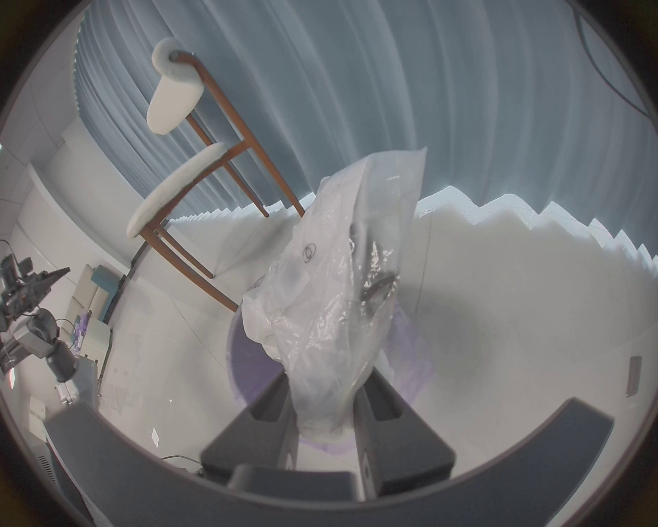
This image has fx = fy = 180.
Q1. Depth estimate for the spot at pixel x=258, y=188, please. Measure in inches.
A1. From where the picture was taken, the spot at pixel x=258, y=188 is about 32.0 in away.

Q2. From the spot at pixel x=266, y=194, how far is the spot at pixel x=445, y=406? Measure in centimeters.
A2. The Euclidean distance from the spot at pixel x=266, y=194 to the spot at pixel x=445, y=406 measures 101.9 cm.

